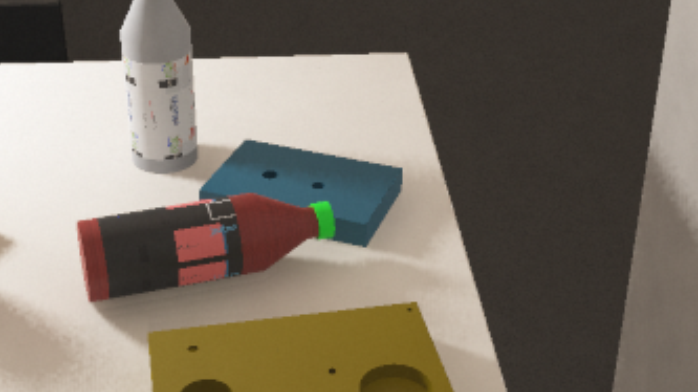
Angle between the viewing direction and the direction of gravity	58 degrees
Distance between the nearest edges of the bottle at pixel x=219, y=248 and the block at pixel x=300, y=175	0.3 inches
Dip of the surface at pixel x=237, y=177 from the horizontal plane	0 degrees
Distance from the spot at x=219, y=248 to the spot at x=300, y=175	6.2 inches
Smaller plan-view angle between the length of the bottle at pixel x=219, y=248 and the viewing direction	71 degrees
